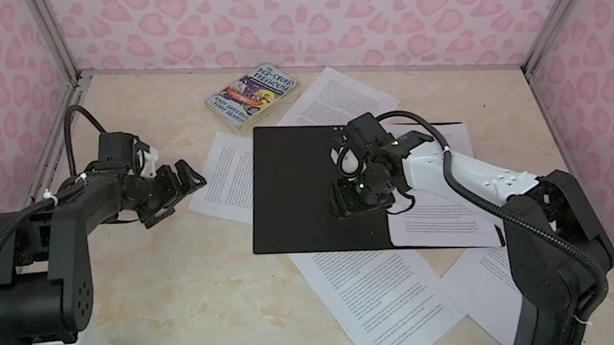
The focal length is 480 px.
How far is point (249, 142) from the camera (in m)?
1.089
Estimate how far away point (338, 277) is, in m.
0.890
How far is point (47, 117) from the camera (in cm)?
116.5
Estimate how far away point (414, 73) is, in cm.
123.4
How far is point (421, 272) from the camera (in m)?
0.901
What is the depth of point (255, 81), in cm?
118.5
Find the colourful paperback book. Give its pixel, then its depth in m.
(255, 92), 1.155 m
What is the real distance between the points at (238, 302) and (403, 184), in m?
0.388
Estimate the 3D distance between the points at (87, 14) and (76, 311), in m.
0.824
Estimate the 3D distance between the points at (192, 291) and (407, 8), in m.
0.781
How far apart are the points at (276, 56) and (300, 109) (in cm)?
17.4
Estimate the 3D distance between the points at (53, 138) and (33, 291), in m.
0.760
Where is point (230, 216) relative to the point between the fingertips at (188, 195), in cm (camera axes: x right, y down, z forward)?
8.2, 4.5, 1.5
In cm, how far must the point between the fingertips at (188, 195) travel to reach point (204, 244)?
10.1
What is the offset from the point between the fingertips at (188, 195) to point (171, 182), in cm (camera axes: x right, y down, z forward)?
-1.2, -4.1, -10.2
